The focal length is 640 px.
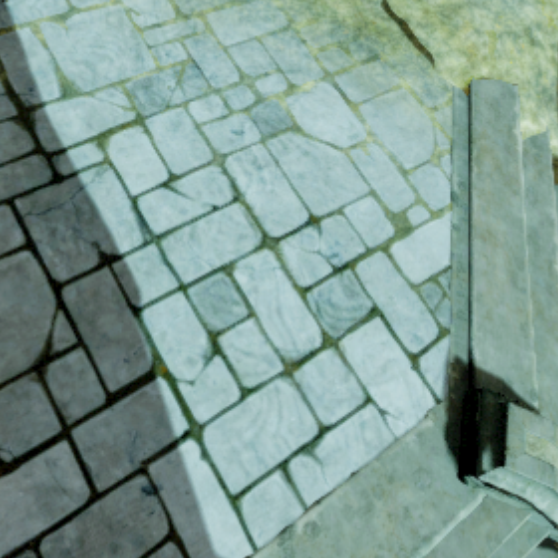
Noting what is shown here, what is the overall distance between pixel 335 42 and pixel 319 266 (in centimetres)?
267

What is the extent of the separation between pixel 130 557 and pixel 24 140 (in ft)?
10.4

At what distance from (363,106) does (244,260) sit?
2.30 metres

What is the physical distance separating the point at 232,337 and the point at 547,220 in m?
3.84

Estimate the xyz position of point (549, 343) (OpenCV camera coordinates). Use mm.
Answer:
(2468, 505, 6596)

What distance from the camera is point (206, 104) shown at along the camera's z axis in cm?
589

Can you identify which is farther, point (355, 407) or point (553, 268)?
point (553, 268)

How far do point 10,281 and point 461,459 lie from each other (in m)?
3.78

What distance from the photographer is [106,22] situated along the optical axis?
18.9ft

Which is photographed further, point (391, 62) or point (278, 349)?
point (391, 62)

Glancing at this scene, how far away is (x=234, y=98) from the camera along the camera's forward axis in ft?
19.8

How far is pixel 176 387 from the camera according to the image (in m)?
5.00

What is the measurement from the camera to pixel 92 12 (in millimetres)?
5736

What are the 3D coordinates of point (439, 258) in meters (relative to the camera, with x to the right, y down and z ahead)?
(1.47, -0.26, 6.32)

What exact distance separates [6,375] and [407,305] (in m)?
3.41

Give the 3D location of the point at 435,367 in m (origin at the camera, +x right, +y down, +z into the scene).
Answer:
(1.29, 0.67, 5.92)

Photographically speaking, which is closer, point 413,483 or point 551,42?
point 413,483

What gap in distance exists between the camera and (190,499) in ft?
15.8

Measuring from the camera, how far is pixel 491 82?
24.1 ft

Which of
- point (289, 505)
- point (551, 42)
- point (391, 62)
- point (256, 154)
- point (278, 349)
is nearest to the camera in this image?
point (289, 505)

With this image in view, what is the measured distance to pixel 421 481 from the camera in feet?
18.1

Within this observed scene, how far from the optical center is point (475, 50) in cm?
735

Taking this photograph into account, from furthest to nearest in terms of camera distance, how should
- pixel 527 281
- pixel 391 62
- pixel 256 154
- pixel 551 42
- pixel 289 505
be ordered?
pixel 551 42
pixel 391 62
pixel 527 281
pixel 256 154
pixel 289 505
